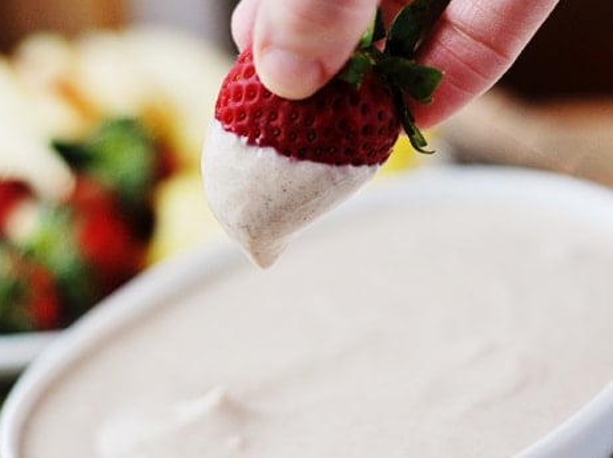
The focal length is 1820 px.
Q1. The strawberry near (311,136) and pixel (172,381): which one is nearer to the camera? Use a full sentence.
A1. In the depth comparison of the strawberry near (311,136) and pixel (172,381), the closer one is the strawberry near (311,136).

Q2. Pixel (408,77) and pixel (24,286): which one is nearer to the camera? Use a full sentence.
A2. In the depth comparison of pixel (408,77) and pixel (24,286), the closer one is pixel (408,77).

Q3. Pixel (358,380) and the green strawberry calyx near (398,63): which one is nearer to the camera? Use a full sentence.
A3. In the depth comparison of pixel (358,380) and the green strawberry calyx near (398,63), the closer one is the green strawberry calyx near (398,63).

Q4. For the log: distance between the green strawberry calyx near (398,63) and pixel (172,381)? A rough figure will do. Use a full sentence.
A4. The vector from the green strawberry calyx near (398,63) to pixel (172,381) has a length of 4in.

